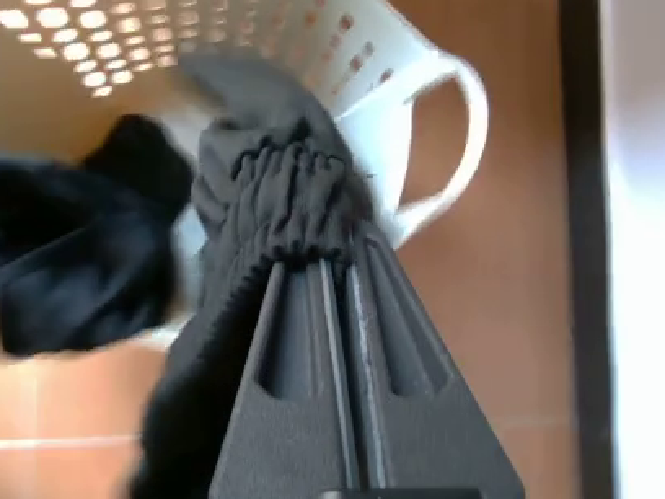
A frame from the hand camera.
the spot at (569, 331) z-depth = 886mm
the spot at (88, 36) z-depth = 539mm
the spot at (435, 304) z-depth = 844mm
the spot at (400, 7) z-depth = 865mm
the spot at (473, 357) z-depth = 844mm
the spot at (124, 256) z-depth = 438mm
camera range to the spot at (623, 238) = 835mm
